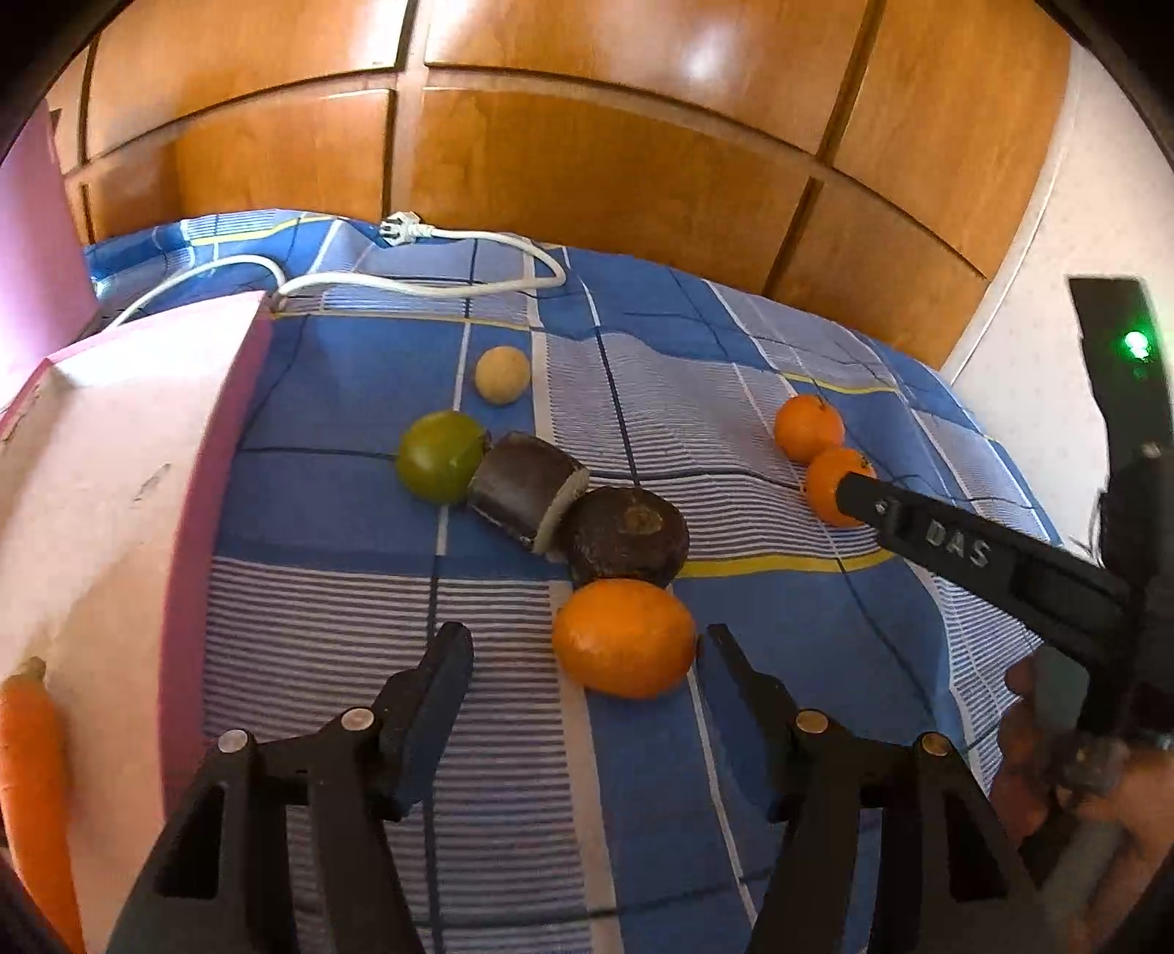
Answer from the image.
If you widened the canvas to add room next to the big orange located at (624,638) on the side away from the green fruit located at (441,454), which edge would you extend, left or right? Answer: right
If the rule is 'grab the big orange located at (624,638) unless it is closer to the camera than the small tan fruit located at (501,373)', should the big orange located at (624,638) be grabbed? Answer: no
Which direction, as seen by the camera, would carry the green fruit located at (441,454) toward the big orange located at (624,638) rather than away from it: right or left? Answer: right
